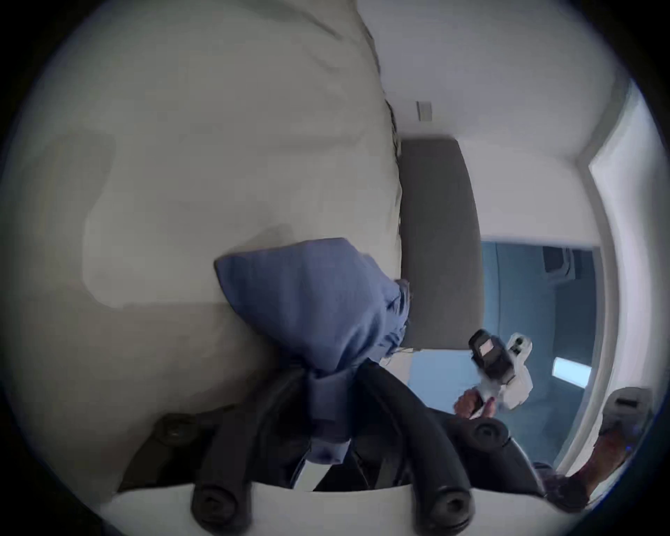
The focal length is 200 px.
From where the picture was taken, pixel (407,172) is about 117.8 cm away.
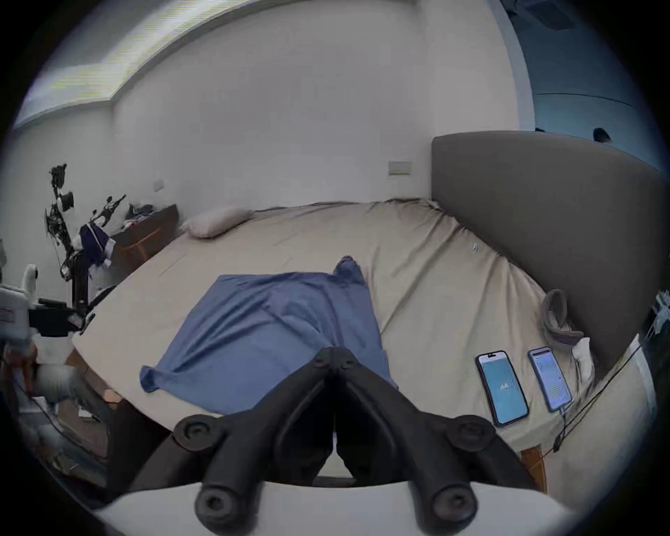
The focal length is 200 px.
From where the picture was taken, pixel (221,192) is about 141.8 cm away.
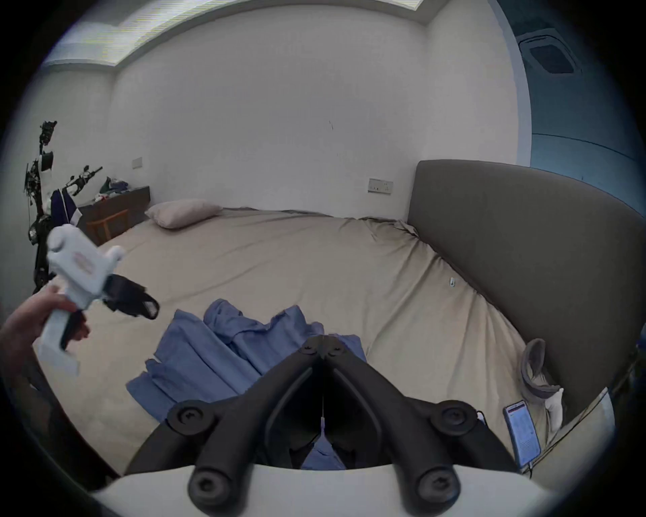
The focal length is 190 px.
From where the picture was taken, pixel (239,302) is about 45.2 cm away.
